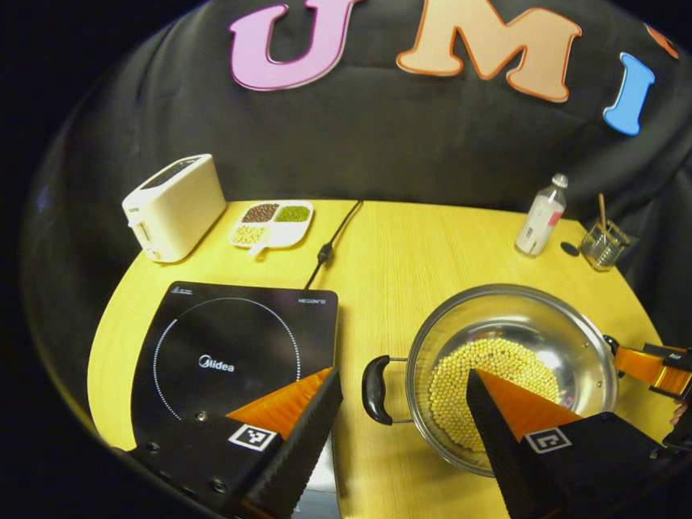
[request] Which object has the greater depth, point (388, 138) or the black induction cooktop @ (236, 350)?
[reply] point (388, 138)
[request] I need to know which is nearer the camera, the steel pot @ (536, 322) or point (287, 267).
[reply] steel pot @ (536, 322)
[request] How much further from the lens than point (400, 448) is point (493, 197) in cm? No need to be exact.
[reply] 31
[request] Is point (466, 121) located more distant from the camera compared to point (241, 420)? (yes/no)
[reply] yes
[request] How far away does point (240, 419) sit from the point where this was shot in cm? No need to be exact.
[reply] 8
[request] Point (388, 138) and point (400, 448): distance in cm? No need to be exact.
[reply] 54
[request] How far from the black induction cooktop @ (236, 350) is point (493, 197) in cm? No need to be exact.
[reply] 59
